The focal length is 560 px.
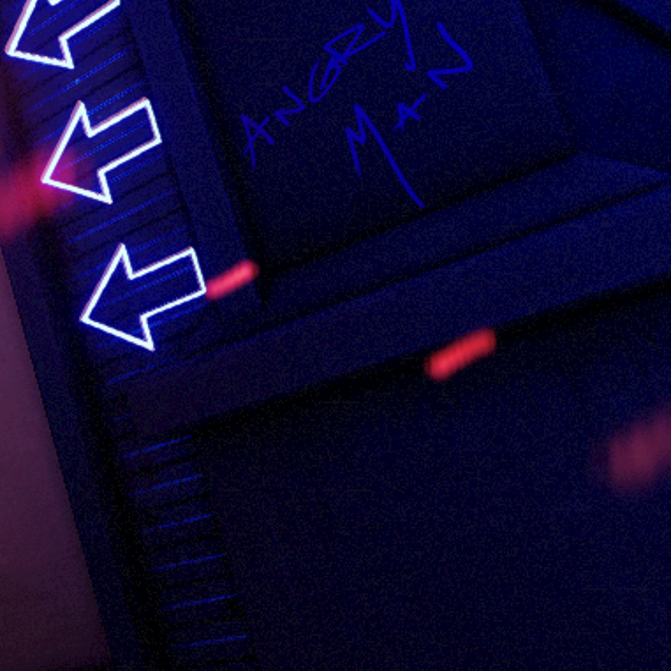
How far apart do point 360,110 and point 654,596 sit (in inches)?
155

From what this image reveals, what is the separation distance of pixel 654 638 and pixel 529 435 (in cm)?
141

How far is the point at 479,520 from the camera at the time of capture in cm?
391

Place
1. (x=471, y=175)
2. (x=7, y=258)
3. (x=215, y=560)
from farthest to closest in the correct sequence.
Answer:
(x=7, y=258) → (x=215, y=560) → (x=471, y=175)

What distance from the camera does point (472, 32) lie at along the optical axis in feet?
13.5

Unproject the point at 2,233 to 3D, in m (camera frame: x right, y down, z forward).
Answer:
(-3.26, -1.01, 5.43)

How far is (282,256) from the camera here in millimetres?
4754

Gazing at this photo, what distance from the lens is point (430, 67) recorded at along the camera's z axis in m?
4.25

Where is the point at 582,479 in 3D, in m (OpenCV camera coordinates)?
(1.57, 0.92, 3.68)

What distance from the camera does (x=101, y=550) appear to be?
523cm

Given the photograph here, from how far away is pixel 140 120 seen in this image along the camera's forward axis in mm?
5093

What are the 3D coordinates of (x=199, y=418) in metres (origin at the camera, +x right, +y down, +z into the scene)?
(-1.03, 0.62, 4.28)

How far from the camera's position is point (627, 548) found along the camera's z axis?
3.61m

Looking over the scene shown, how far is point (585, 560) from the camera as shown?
370 cm

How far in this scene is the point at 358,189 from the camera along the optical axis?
177 inches

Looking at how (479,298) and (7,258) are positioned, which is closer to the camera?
(479,298)

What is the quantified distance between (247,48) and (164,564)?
4.67m

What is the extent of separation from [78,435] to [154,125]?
2937 millimetres

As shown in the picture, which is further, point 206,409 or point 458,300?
point 206,409

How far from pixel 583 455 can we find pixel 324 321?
6.19 ft

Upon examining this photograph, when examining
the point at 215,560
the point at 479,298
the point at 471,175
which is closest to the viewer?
the point at 479,298

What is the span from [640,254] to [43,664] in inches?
288

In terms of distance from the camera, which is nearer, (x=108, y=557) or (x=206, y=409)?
(x=206, y=409)
